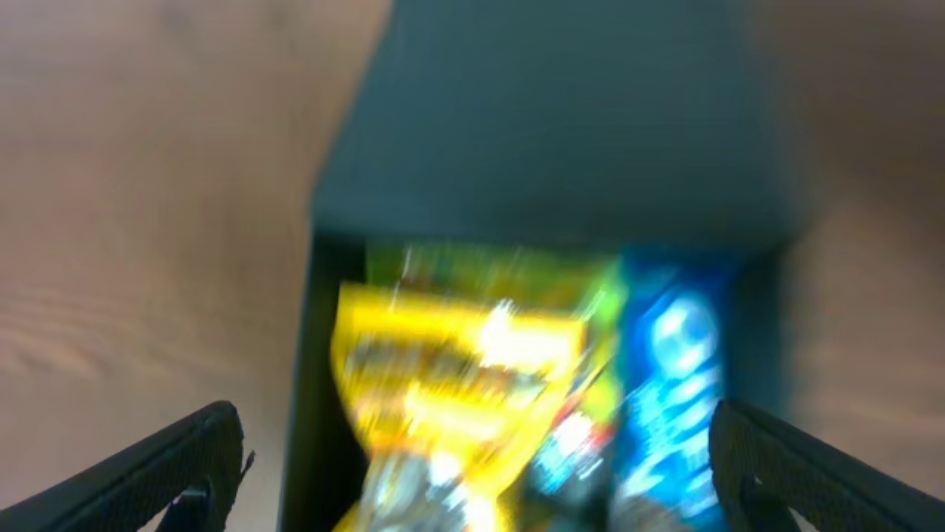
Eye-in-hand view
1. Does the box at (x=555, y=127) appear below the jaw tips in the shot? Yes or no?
No.
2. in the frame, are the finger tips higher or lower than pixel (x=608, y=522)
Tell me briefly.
The finger tips are higher in the frame.
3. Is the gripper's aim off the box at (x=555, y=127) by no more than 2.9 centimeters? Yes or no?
no
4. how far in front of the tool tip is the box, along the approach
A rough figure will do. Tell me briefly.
Looks like 15 centimeters.
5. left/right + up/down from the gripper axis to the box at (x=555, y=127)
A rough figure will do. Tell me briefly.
Go 4 centimeters right and 4 centimeters up.
